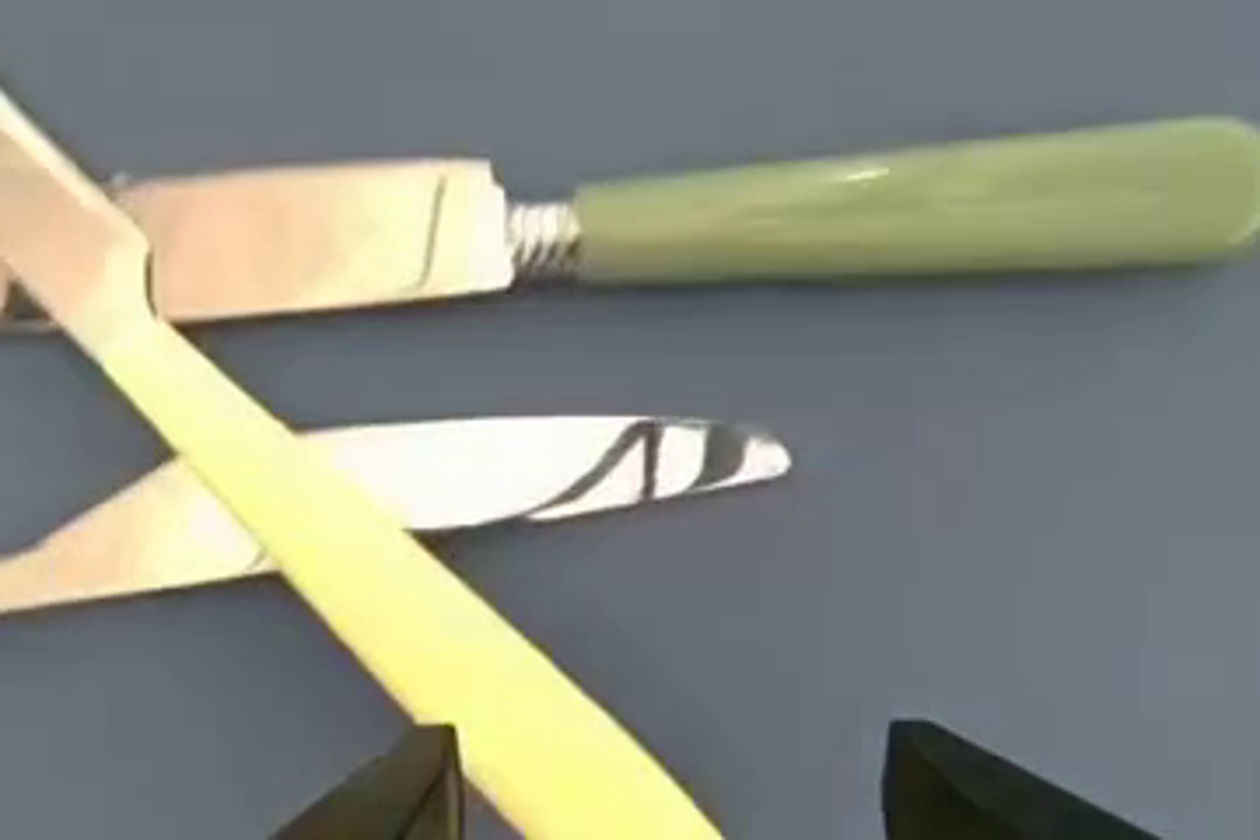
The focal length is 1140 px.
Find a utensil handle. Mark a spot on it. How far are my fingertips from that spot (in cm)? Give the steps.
Where the fingertips would meet: at (655, 788), depth ~ 10.9 cm
Utensil handle: at (1156, 194), depth ~ 16.5 cm
Forward = object depth - fingertip depth = 16.5 - 10.9 = 5.6 cm
Right of the fingertips ~ 7.9 cm
Down from the fingertips ~ -7.7 cm
Distance = sqrt(forward**2 + right**2 + down**2) = sqrt(5.6**2 + 7.9**2 + (-7.7)**2) = 12.4 cm
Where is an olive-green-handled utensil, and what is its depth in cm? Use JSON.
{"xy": [386, 232], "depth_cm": 15.9}
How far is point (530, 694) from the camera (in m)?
0.154
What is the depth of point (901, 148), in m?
0.167
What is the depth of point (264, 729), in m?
0.164
